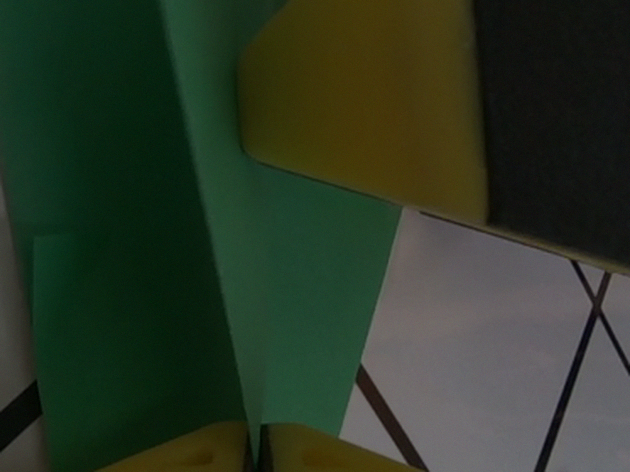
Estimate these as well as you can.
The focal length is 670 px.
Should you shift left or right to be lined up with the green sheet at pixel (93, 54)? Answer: Left.
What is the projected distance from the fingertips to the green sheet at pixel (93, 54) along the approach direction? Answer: Around 32 millimetres.
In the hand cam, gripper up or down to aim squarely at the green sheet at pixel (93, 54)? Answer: Up.
